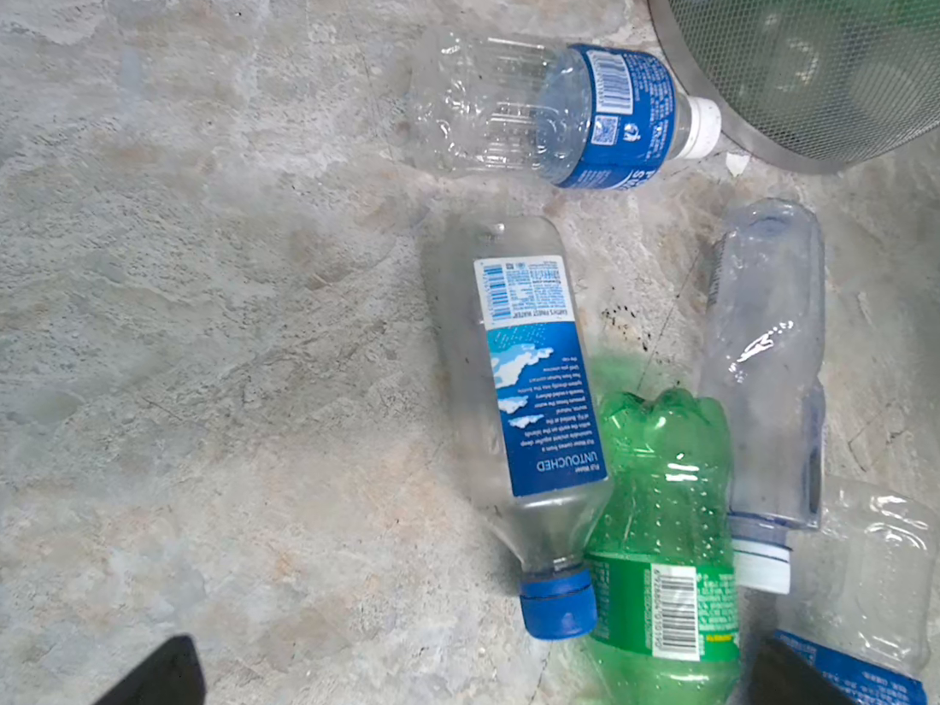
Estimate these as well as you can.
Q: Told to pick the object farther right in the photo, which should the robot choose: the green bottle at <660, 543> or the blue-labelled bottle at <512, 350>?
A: The green bottle.
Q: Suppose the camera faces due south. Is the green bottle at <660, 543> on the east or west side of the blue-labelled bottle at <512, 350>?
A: West.
